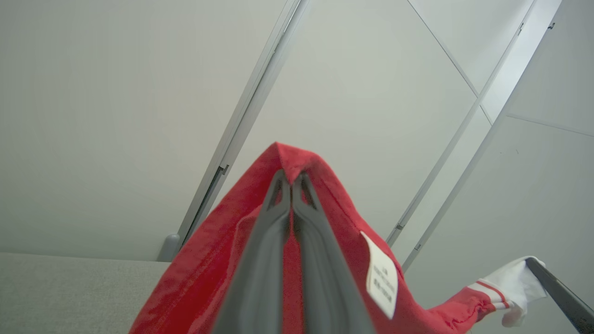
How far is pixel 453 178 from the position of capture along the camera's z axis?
123.6 cm

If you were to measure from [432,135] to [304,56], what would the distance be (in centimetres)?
76.6

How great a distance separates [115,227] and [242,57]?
1.881 feet

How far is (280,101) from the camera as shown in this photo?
692 millimetres

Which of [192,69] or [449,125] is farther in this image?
[449,125]

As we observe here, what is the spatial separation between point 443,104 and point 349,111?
543mm

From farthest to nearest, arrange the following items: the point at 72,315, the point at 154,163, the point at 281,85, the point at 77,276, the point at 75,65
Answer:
1. the point at 281,85
2. the point at 154,163
3. the point at 75,65
4. the point at 77,276
5. the point at 72,315

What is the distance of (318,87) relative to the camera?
28.72 inches

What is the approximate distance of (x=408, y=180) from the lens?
3.666ft

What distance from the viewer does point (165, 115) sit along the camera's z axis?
0.56 meters

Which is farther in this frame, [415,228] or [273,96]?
[415,228]

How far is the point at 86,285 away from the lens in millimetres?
313

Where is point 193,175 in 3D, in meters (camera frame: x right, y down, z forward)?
(-0.296, 0.043, 0.650)

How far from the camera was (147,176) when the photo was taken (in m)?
0.59

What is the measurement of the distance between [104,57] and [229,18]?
0.960ft

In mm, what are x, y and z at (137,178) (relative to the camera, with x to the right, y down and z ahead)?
(-416, 49, 584)

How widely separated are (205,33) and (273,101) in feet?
0.80

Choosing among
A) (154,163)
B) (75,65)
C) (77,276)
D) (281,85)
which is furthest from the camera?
(281,85)

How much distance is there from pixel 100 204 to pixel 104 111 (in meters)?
0.24

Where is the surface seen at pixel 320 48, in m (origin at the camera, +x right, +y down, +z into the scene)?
(0.073, -0.340, 0.685)

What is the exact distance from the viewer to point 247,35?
0.58 metres

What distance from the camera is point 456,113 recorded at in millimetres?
1100

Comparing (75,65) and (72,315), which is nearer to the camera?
(72,315)
